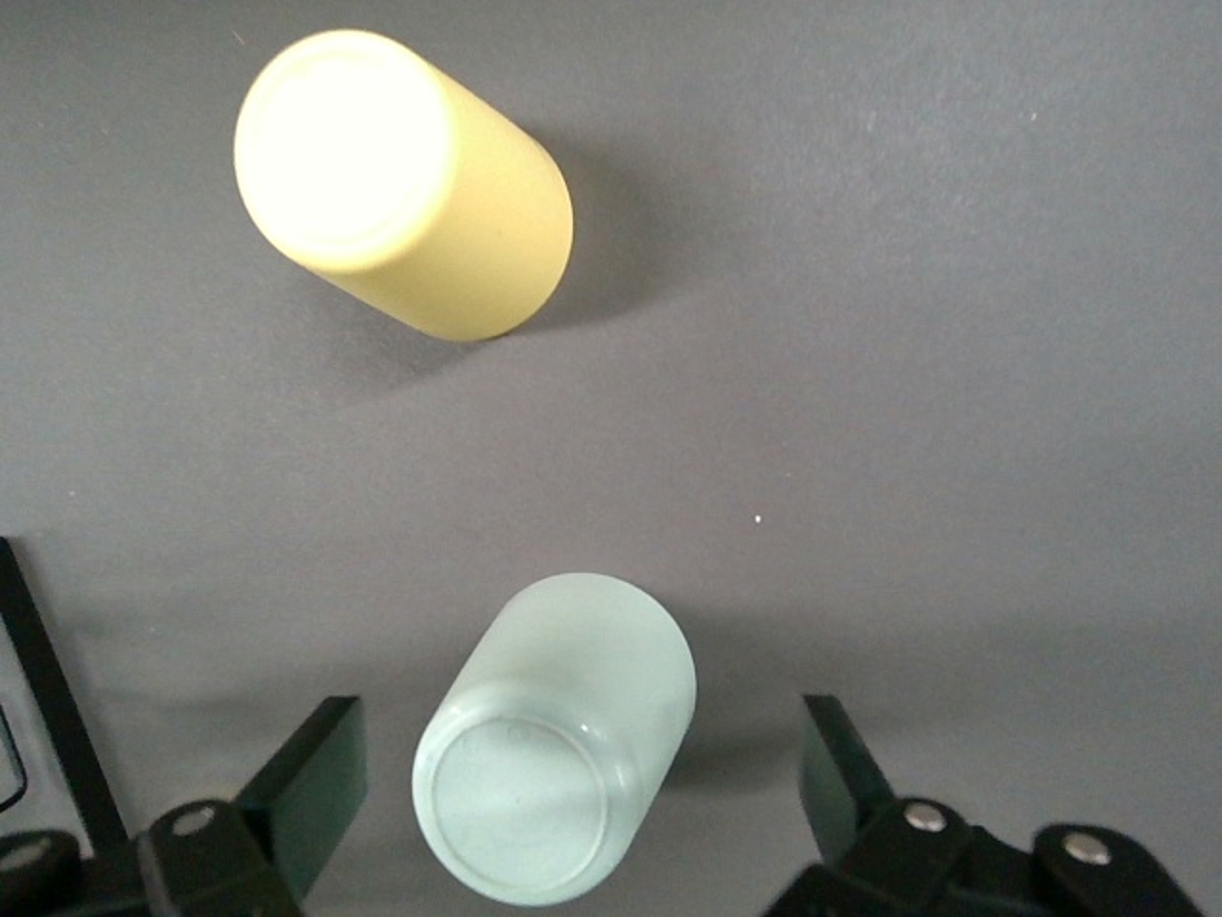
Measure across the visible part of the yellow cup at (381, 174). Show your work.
True size ≈ 10.2 cm
Opposite edges: (251, 88), (554, 290)
Size in the image = √((554 − 251)² + (290 − 88)²) = 364 px
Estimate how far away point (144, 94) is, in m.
0.264
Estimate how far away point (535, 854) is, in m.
0.166
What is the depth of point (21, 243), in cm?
27.5
